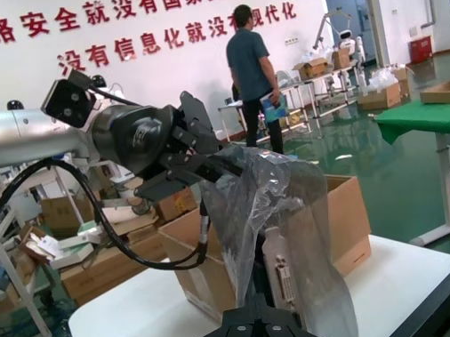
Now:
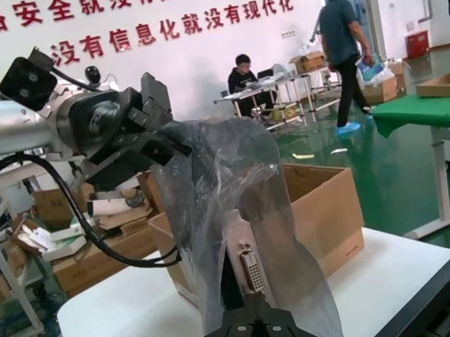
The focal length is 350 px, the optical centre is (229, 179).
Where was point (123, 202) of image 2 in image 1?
[129, 209]
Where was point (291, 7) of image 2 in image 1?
[294, 15]
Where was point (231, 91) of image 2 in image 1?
[235, 98]
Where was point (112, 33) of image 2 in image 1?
[117, 42]
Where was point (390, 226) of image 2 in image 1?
[397, 232]
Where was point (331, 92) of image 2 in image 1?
[334, 99]
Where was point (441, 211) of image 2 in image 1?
[447, 216]
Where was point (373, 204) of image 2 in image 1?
[378, 210]
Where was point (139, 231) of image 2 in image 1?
[145, 239]
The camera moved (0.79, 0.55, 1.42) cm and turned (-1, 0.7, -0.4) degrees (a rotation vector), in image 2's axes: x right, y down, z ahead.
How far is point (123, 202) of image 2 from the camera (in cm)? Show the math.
In image 1: (129, 209)
Lens distortion: small
With the camera's turn undone = (129, 209) rotated by (1, -0.7, 0.4) degrees = (124, 202)
Shift in x = 124 - 123 = 1 px, too small to triangulate
Depth by eye ≈ 215.2 cm
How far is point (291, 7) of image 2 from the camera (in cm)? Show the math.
In image 1: (294, 15)
Lens distortion: small
With the camera's turn undone = (294, 15) rotated by (1, -0.7, 0.4) degrees = (291, 8)
Shift in y = 8 - 7 = 1 px, too small to triangulate
Depth by eye ≈ 567.4 cm
